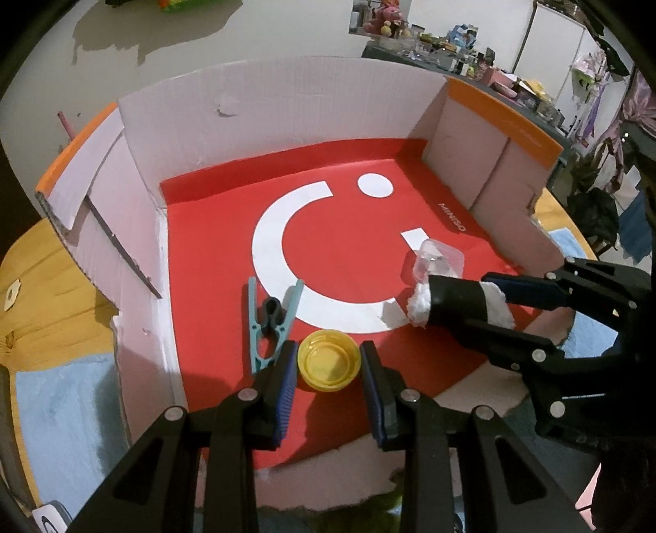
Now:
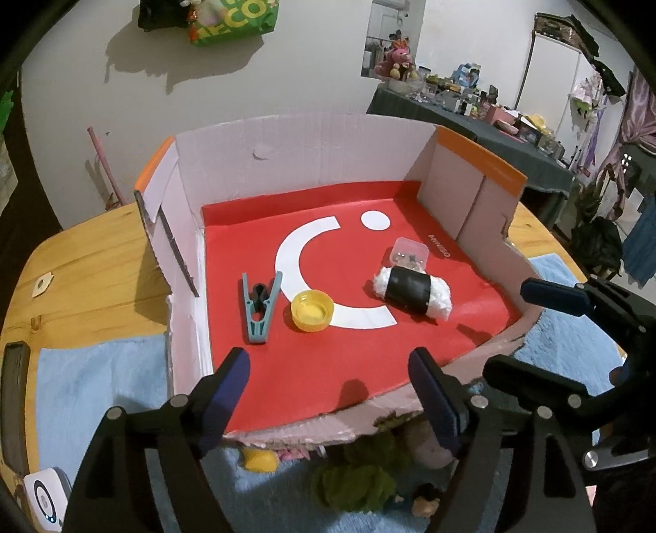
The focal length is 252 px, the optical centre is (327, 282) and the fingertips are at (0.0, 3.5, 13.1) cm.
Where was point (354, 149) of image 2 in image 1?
[347, 99]
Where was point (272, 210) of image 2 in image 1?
[246, 177]
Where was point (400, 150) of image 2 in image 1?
[402, 102]
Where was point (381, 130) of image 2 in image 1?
[378, 77]
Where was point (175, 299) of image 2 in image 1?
[123, 315]
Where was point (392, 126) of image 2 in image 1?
[393, 74]
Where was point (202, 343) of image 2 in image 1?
[169, 357]
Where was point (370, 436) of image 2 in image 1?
[384, 495]
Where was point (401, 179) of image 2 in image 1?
[403, 137]
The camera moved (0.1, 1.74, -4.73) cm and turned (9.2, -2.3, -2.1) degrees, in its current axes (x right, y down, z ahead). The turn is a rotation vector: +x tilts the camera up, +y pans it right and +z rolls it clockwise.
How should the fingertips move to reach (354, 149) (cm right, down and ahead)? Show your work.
Same point in image 1: (347, 99)
Lens distortion: too large to triangulate
Depth: about 23.2 cm
Right of the camera: about 2.8 cm
Down from the camera: about -13.7 cm
Offset = (right, down, depth) - fingertips = (2.8, -13.7, 23.2) - (0.0, 3.5, 13.1) = (2.8, -17.2, 10.1) cm
Would closing now pinch that exact spot? no
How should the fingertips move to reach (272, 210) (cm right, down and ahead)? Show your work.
Same point in image 1: (246, 177)
Lens distortion: too large to triangulate
Depth: about 25.1 cm
Right of the camera: about -5.8 cm
Down from the camera: about -7.6 cm
Offset = (right, down, depth) - fingertips = (-5.8, -7.6, 25.1) - (0.0, 3.5, 13.1) = (-5.8, -11.1, 12.0) cm
Would closing now pinch that exact spot? no
